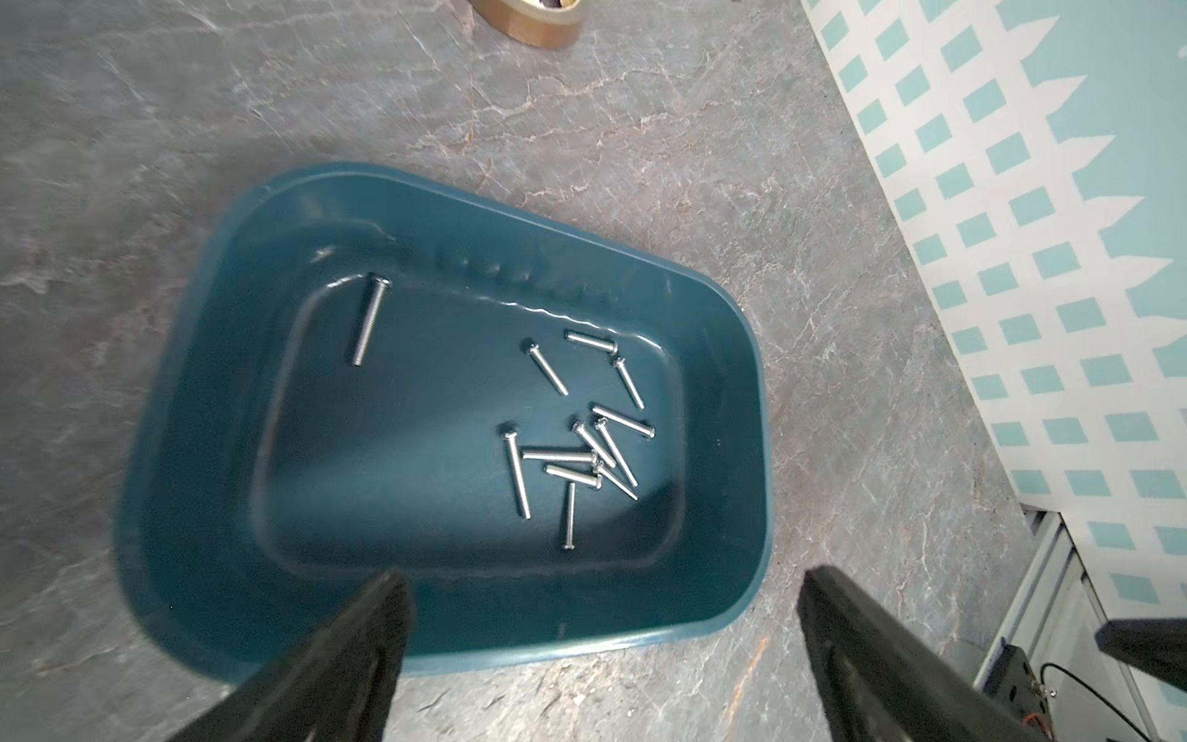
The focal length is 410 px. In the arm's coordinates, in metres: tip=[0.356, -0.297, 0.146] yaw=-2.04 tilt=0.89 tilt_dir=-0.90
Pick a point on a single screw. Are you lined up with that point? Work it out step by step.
Single screw: at (367, 319)
Where the gripper would land if it went straight down: (481, 547)
Gap right in the picture ≈ -0.063 m
Gap up in the picture ≈ 0.097 m
Picture right, in the arm's axes = (cos(yaw), sin(yaw)) = (cos(-2.04), sin(-2.04)) = (-0.452, -0.892)
Picture up, in the arm's axes = (-sin(yaw), cos(yaw)) = (0.892, -0.452)
Move = gap right × picture right + gap up × picture up = -0.063 × (-0.452, -0.892) + 0.097 × (0.892, -0.452) = (0.115, 0.012) m
Goal = tip + move = (0.356, -0.297) + (0.115, 0.012) = (0.471, -0.285) m
Length of the move = √(0.115² + 0.012²) = 0.116 m
Lined up (within 0.02 m)? 0.116 ≥ 0.02, so no
